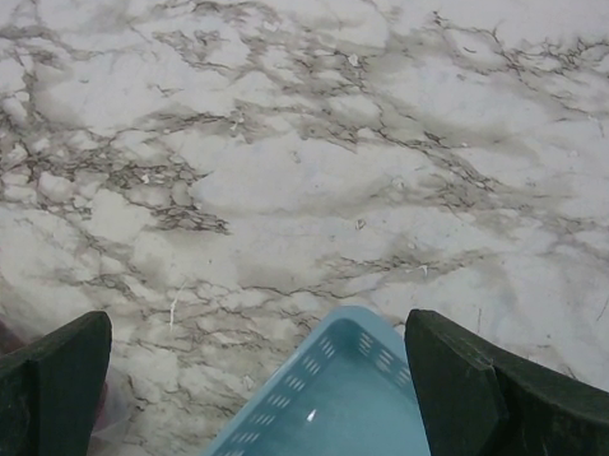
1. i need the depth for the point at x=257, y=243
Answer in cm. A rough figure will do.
39
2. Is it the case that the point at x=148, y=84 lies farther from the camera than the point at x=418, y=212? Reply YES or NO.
YES
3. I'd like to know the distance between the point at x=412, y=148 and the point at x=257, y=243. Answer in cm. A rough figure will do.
14
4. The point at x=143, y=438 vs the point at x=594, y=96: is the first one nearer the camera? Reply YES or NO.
YES
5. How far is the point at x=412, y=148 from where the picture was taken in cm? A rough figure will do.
41
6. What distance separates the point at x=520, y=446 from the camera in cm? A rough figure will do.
8
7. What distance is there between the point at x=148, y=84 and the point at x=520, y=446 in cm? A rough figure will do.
45
